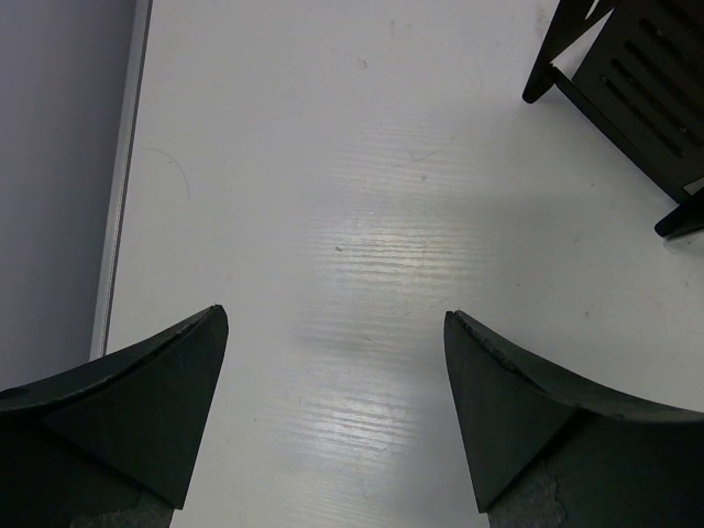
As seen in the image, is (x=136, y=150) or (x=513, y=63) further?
(x=136, y=150)

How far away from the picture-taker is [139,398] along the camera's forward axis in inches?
3.60

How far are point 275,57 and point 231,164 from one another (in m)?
0.076

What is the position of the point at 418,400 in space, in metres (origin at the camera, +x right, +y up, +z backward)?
(0.039, -0.076, -0.243)

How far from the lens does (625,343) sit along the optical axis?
22.3cm

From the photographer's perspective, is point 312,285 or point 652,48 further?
point 312,285

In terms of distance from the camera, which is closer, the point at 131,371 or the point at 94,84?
the point at 131,371

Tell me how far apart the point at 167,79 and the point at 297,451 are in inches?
10.30

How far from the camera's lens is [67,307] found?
0.989 ft

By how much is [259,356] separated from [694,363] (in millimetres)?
236

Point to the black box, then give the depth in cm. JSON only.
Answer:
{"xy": [649, 99], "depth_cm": 17.8}

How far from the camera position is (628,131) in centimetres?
20.6

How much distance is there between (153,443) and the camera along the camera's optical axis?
9.8cm

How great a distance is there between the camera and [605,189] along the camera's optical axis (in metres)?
0.232

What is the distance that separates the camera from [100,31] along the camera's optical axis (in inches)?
12.18

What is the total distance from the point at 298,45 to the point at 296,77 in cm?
2.2

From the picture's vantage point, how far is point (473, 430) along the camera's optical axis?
11.6 cm

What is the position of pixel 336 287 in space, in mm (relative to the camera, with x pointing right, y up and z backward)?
(-9, -13, -259)
